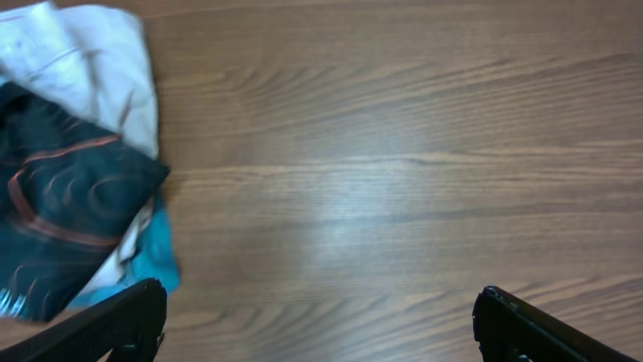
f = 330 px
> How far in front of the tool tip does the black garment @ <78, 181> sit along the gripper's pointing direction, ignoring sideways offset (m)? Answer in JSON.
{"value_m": 0.159}
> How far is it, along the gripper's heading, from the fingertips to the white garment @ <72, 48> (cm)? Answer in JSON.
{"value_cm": 24.8}
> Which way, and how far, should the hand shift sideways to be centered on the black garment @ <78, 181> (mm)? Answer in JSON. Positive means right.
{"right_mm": -193}
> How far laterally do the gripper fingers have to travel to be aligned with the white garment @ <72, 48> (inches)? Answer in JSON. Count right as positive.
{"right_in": -9.0}
